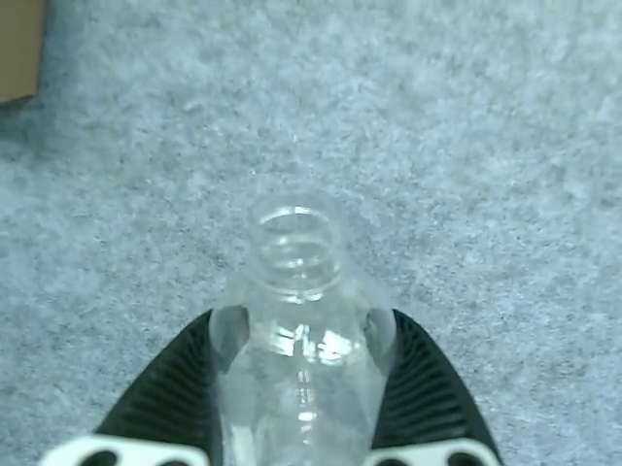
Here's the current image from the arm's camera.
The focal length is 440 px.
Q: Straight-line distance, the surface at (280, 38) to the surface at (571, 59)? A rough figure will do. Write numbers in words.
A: nine centimetres
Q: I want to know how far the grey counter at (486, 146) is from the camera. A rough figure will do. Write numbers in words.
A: fifteen centimetres
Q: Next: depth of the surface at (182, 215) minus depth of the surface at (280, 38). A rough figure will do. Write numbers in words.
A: three centimetres
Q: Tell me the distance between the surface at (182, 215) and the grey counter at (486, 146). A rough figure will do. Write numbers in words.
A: eleven centimetres
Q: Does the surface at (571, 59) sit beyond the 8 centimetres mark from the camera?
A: yes
